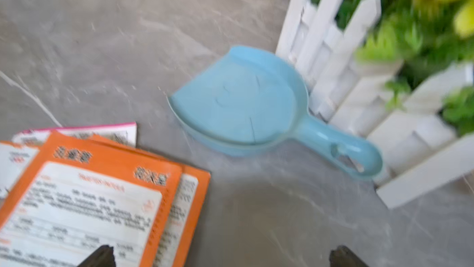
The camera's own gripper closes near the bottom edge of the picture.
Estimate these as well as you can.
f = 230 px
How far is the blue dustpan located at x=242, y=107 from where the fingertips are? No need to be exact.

Looks like 18 centimetres.

